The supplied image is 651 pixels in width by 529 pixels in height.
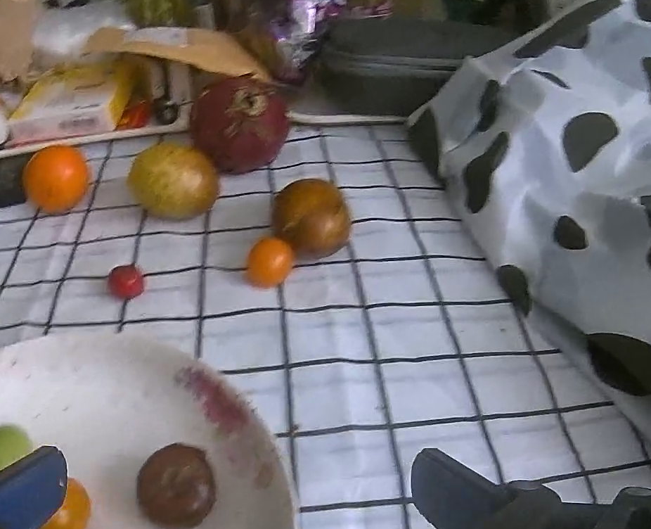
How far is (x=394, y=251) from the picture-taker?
1.098ft

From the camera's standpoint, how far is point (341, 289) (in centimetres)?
30.9

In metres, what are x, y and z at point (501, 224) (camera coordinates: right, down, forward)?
(0.112, -0.027, 0.320)

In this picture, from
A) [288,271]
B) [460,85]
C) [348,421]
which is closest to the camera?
[348,421]

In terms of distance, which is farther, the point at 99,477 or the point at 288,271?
the point at 288,271

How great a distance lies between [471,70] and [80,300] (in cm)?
32.9

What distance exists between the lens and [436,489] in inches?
4.43

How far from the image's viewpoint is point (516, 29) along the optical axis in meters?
0.539

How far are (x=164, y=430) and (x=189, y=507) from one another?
0.157 ft

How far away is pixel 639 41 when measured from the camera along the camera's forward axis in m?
0.339

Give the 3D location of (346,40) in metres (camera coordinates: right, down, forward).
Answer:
(0.024, -0.195, 0.430)

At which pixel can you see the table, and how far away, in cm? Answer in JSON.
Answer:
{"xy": [389, 342], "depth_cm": 27.9}

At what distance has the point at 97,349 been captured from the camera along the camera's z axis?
0.233 metres

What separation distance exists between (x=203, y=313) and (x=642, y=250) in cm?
25.0

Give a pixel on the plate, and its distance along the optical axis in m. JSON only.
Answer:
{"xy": [107, 391], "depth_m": 0.231}

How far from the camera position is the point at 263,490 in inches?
7.43

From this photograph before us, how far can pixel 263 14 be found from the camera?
46.9 centimetres

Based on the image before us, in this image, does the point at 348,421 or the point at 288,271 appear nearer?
the point at 348,421

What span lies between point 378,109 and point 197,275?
22.5 centimetres
